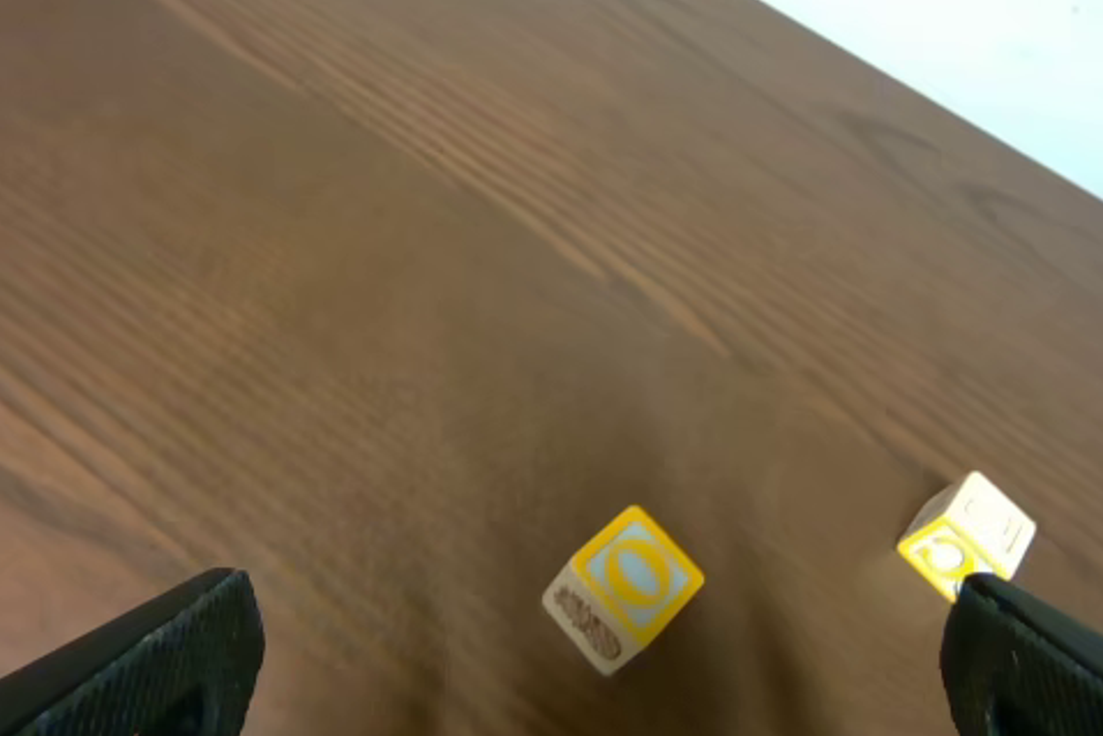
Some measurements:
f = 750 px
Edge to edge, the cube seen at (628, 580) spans 39 millimetres.
